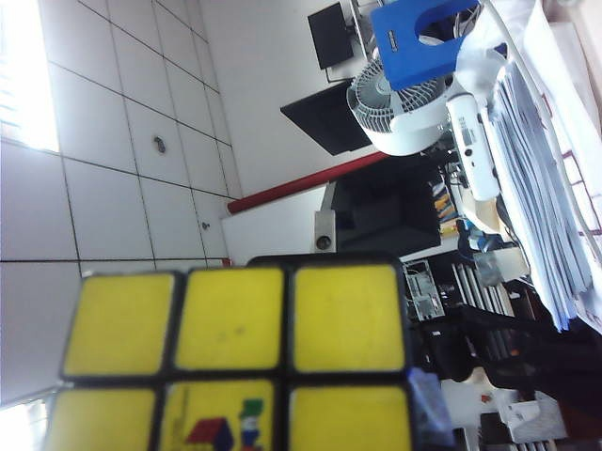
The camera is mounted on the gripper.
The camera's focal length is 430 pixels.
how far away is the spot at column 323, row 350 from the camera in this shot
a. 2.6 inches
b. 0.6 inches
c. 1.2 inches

a

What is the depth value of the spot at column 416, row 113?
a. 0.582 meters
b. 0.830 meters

b

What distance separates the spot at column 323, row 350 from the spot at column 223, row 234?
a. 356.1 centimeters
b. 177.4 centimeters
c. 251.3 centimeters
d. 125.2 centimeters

a

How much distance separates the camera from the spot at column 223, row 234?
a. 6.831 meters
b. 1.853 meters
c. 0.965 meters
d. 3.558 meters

d

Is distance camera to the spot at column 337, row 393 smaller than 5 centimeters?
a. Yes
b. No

b

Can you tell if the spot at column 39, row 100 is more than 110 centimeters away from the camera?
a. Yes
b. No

a

